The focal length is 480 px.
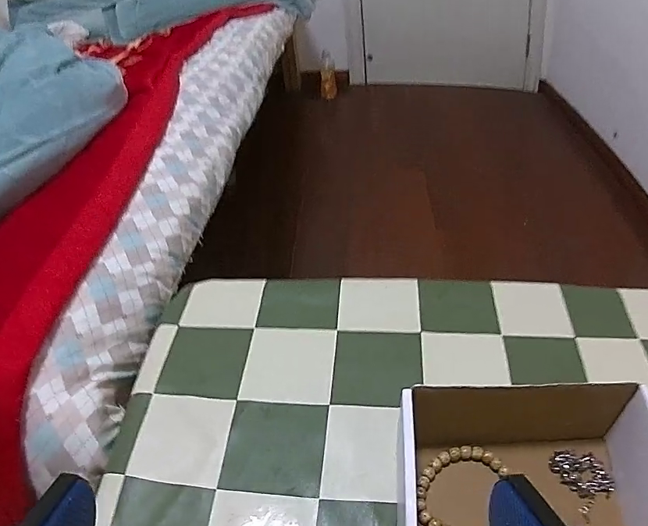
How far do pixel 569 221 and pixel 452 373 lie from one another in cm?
113.0

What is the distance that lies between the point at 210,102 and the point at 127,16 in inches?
43.14

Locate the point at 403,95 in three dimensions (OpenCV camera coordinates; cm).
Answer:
(36.2, -76.5, 206.8)

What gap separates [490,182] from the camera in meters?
1.46

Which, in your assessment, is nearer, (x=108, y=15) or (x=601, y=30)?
(x=601, y=30)

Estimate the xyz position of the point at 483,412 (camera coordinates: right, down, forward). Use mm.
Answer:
(109, 97, 299)

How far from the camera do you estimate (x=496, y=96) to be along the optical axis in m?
2.07

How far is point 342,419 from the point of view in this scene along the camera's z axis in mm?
351

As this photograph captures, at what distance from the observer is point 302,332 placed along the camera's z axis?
1.385 ft

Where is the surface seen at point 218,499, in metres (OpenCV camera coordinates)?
(-0.074, 0.165, 0.301)

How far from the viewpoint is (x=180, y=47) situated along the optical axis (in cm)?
115.1

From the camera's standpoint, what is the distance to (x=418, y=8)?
191.9 centimetres

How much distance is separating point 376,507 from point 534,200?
1296mm

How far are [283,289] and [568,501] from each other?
0.32 metres

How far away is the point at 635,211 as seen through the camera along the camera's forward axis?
52.93 inches

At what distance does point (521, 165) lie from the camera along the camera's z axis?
1543mm

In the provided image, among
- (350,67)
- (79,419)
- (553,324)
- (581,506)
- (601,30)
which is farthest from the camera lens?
(350,67)

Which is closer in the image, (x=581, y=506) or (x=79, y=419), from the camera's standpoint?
(x=581, y=506)

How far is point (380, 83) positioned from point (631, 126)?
1.20 metres

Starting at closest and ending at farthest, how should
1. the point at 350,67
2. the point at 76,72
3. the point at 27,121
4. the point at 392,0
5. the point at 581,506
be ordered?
the point at 581,506 < the point at 27,121 < the point at 76,72 < the point at 392,0 < the point at 350,67

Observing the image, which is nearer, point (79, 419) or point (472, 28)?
point (79, 419)

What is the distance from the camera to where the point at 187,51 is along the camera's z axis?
110.4 cm

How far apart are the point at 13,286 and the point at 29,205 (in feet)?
0.58
